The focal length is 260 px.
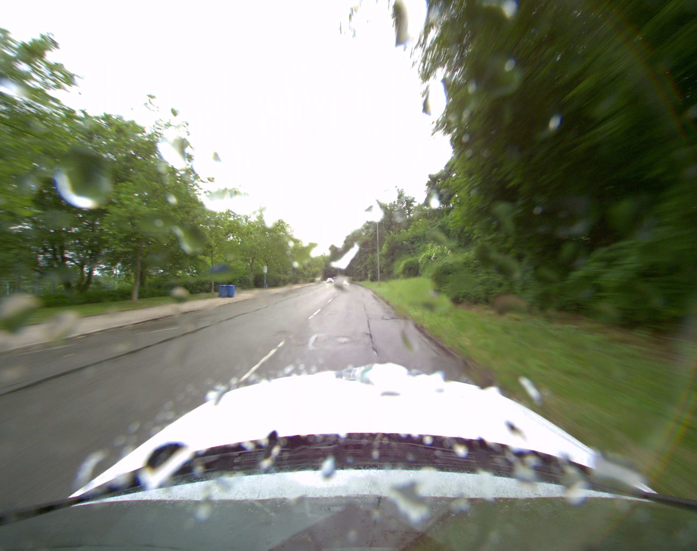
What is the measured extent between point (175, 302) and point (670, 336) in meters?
21.9

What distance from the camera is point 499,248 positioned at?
9461mm

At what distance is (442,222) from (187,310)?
98.1 feet

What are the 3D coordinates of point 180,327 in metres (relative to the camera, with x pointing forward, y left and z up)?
(9.06, 6.02, -1.83)

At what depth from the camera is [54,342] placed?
7386 mm

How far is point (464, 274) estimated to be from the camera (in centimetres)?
1045

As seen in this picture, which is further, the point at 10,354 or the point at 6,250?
the point at 6,250

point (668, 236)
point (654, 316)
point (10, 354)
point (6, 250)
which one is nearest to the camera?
point (668, 236)

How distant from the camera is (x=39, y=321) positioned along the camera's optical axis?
10.1 m

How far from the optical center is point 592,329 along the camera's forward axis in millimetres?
4762

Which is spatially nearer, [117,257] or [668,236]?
[668,236]

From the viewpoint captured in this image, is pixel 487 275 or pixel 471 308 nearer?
pixel 471 308

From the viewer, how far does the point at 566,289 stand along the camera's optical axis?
5690mm

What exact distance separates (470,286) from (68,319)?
53.5 feet

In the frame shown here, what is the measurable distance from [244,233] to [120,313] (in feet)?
45.7

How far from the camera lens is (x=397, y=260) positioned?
130 feet

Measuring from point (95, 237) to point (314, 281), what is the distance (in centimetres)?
6385

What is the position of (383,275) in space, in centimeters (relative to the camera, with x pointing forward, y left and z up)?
(4746, -547, -32)

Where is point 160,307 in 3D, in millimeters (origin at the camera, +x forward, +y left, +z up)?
(15537, 11471, -1947)

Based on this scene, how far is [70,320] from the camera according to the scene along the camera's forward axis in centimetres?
1069

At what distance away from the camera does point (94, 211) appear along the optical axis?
17.6 meters

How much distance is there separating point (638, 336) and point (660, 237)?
1.66m

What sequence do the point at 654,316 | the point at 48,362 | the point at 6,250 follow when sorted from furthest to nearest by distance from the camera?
the point at 6,250, the point at 48,362, the point at 654,316
